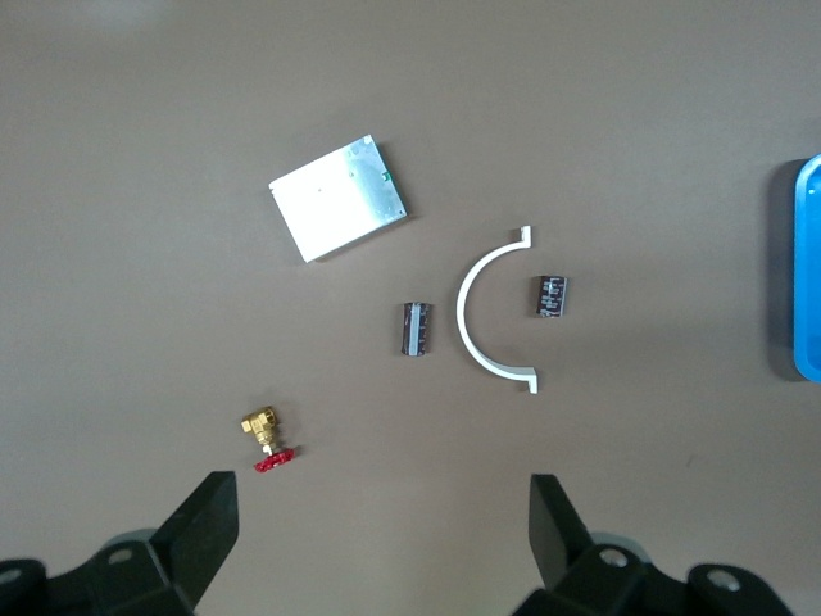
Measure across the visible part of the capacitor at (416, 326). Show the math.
Actual size ≈ 6.4 cm
Opposite edges: (415, 356), (417, 302)
Apparent size = √((417 - 415)² + (356 - 302)²) = 54 px
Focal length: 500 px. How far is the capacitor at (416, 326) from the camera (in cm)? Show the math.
Distance = focal length · actual size / apparent size = 500 · 6.4 / 54 = 59.3 cm
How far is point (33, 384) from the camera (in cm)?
65.1
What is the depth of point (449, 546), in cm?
65.7
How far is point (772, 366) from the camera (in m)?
0.606
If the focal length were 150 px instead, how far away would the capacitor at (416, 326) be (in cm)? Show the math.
Distance = focal length · actual size / apparent size = 150 · 6.4 / 54 = 17.8 cm
